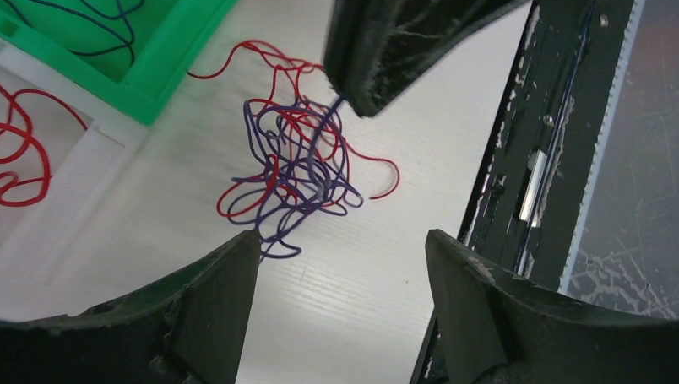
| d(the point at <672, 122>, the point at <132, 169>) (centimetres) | 53.7 |
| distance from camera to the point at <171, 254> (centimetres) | 25.1 |
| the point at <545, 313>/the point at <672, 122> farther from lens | point at <672, 122> |
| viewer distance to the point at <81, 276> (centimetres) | 23.5 |
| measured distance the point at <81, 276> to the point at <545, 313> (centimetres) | 26.7 |
